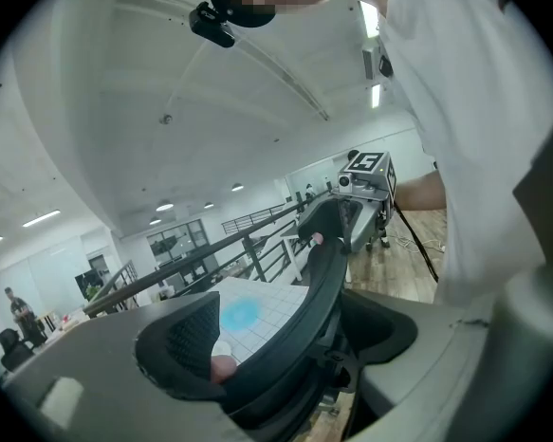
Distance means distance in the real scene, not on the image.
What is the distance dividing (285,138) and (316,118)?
1368mm

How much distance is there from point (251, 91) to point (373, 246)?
3448mm

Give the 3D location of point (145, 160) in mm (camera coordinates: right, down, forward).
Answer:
(-3170, -1449, 2581)

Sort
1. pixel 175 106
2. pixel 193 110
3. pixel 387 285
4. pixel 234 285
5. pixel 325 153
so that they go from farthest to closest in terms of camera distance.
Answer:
pixel 325 153
pixel 193 110
pixel 175 106
pixel 387 285
pixel 234 285

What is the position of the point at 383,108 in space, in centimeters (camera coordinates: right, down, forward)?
(317.8, -329.6, 297.0)

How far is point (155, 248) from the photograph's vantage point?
188.89 inches

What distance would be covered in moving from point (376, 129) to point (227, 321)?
5.278 metres

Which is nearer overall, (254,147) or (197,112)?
(197,112)

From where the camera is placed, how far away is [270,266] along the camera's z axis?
5.846ft

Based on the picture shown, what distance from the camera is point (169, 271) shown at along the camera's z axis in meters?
0.932

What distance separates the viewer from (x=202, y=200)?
5390 mm

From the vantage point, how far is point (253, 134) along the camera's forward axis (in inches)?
147.75

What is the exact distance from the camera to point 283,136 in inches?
178.82

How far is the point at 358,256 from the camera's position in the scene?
1.901 m

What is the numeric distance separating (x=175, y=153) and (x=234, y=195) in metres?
3.026

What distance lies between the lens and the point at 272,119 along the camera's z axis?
326.1 centimetres

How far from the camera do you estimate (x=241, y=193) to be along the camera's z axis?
233.98 inches

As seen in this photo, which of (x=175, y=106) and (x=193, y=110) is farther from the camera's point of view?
(x=193, y=110)

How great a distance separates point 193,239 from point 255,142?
467.3 centimetres

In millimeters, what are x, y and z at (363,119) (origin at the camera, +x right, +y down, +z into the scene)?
(2654, -3074, 3389)

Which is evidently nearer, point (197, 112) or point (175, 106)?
point (175, 106)

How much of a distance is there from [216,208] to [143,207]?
292.7cm

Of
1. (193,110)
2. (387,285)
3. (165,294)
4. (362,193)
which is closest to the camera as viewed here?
(362,193)
